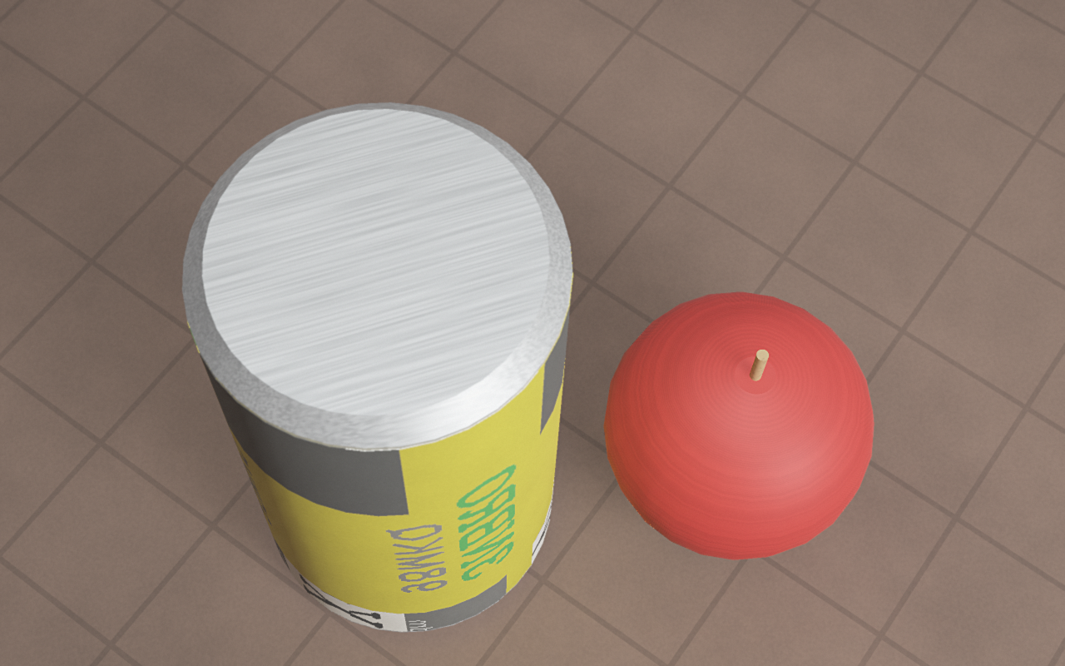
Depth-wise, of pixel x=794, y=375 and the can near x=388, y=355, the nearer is the can near x=388, y=355.
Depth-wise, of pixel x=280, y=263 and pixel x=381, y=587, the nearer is pixel x=280, y=263.
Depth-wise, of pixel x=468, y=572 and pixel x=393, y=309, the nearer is pixel x=393, y=309.
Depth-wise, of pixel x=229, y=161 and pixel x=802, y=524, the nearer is pixel x=802, y=524.
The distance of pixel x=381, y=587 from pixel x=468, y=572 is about 0.018 meters.
